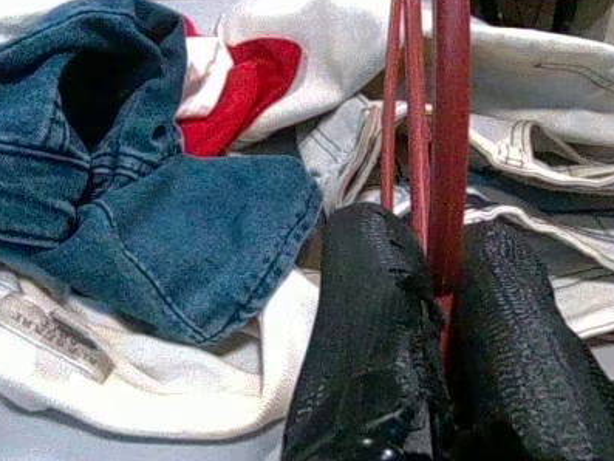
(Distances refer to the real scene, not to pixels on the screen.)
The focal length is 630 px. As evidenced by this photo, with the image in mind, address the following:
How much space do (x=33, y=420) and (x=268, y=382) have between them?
0.296ft

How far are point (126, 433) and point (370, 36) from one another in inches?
8.78

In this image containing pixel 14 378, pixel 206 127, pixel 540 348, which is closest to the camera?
pixel 540 348

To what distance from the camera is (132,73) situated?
0.920 feet

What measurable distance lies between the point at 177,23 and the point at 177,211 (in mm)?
86

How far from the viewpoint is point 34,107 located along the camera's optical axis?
238 mm

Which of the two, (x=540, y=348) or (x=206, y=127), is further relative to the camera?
(x=206, y=127)

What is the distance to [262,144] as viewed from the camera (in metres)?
0.413

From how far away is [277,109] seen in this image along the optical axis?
1.288 ft

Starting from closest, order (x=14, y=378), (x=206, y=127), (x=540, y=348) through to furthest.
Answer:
(x=540, y=348) < (x=14, y=378) < (x=206, y=127)

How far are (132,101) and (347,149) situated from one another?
0.120 m

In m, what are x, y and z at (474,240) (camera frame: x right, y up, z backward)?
(0.022, -0.001, -0.082)

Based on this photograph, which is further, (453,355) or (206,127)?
(206,127)

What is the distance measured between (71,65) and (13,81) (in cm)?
2.2

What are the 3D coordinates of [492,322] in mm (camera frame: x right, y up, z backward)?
(20, -10, -68)

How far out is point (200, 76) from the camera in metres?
0.401

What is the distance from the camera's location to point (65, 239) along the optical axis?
0.251m

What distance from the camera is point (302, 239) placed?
278 millimetres

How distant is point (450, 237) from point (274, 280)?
0.187m

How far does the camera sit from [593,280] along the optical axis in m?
0.265

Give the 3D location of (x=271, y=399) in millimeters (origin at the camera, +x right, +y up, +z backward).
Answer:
(-12, -60, -229)

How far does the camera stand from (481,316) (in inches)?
2.74

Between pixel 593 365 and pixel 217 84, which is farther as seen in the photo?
pixel 217 84
